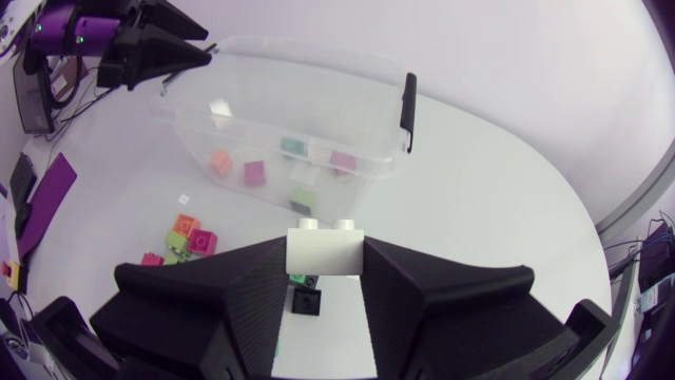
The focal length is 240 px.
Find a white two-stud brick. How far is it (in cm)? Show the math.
Location: (324, 248)
Edges: (323, 275), (325, 229)
Span in the image = √((325 - 323)² + (275 - 229)²) = 46 px
Real span ≈ 1.9 cm
Depth = focal length · real span / span in the image = 240 · 1.9 / 46 = 9.9 cm
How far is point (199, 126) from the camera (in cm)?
19.7
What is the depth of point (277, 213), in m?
0.33
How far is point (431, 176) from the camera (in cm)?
38.8
